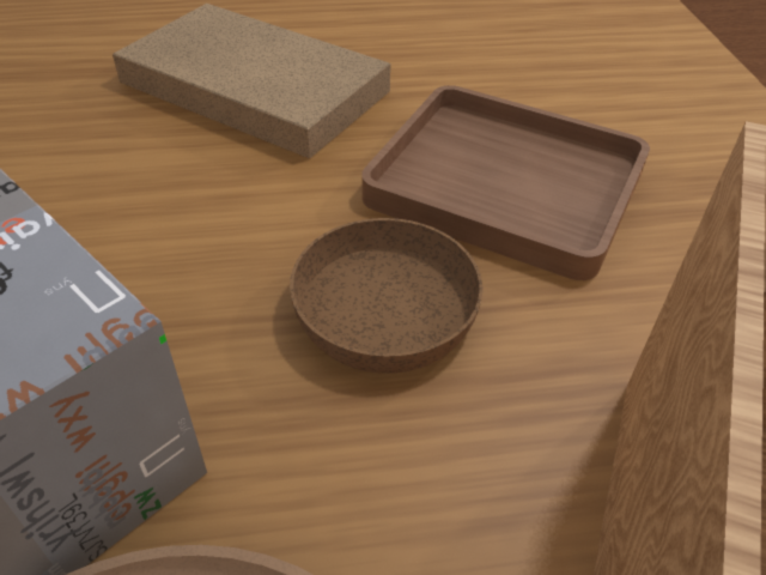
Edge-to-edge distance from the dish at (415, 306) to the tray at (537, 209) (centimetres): 1.6 centimetres
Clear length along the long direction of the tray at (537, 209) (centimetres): 12.0 centimetres
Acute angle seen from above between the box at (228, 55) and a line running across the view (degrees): 32°
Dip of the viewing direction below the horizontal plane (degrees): 46°
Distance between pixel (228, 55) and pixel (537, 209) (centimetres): 21.7 centimetres
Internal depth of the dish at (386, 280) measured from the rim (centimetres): 1.5 centimetres
